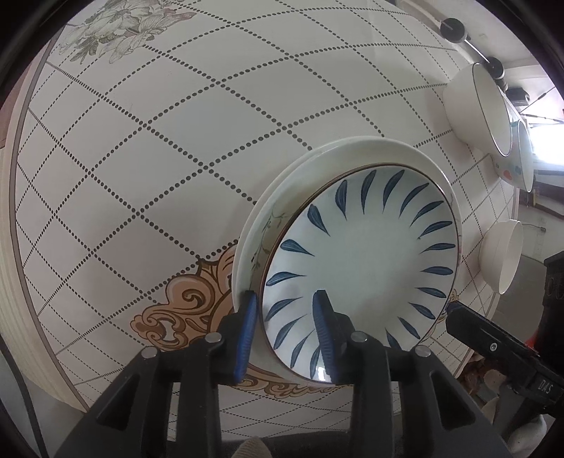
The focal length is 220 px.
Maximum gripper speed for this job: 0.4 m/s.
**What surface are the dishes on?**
They are on a pale surface with a dark diamond lattice pattern and brown scrollwork.

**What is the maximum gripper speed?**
The maximum gripper speed is 0.4 m/s.

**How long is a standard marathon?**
A standard marathon is about 42.2 kilometres long.

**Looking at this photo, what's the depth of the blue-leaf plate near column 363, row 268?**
around 6.2 inches

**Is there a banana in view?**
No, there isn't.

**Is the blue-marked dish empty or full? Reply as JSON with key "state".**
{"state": "empty"}

